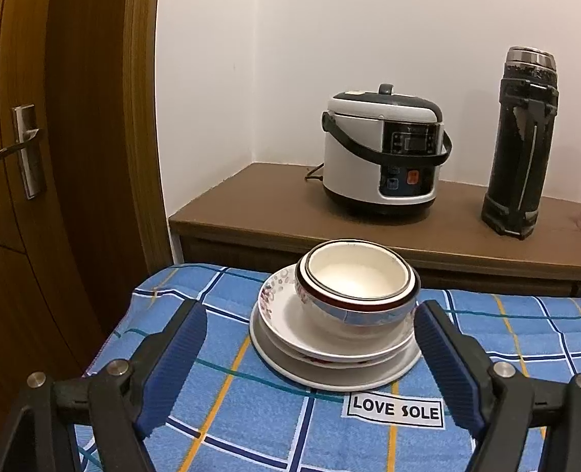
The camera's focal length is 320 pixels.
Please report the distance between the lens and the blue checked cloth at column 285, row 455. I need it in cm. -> 21.2
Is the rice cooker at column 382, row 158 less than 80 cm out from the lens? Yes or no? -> Yes.
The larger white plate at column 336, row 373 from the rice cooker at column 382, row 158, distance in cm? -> 30.7
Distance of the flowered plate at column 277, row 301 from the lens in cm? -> 35.3
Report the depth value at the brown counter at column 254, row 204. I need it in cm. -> 56.6
